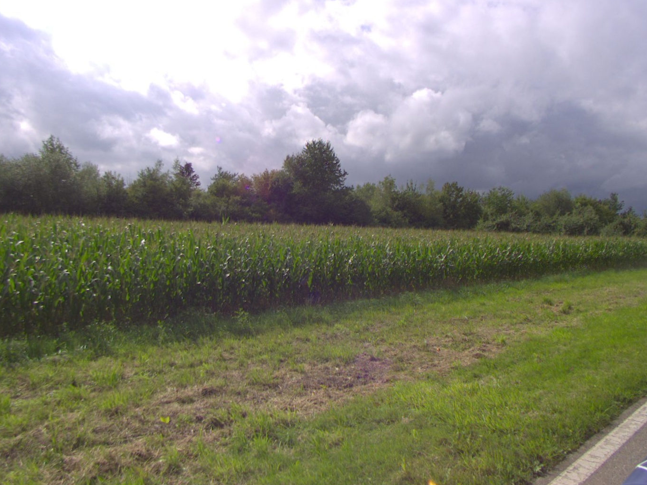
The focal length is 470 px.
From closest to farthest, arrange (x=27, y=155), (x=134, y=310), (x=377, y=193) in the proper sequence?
(x=134, y=310) < (x=27, y=155) < (x=377, y=193)

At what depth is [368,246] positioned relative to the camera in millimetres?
13569

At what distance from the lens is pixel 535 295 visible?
553 inches

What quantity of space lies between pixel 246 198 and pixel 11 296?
184 ft

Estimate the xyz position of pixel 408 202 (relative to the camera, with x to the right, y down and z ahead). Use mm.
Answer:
(13349, -6145, 76873)

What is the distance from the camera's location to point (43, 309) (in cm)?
696

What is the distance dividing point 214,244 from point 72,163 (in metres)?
55.4

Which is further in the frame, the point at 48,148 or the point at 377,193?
the point at 377,193

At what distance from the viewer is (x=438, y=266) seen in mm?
15100

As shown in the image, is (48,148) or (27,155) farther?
(48,148)

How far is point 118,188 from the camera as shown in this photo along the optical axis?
5359 centimetres

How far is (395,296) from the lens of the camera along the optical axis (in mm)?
11472

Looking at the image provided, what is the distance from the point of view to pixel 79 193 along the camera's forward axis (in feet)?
172

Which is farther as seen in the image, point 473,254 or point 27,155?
point 27,155

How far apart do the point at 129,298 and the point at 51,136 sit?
5637 cm

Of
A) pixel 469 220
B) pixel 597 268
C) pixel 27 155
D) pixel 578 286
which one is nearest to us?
pixel 578 286

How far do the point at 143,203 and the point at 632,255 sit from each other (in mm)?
47712

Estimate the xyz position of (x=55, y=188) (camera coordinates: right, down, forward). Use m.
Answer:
(-30.45, -5.88, 50.60)

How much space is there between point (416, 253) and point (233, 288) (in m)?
6.54

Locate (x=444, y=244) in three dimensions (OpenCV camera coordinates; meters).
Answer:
(3.79, 0.07, 15.40)

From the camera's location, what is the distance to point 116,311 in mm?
8370

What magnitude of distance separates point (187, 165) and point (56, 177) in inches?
895

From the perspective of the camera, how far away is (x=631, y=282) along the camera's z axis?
58.9ft
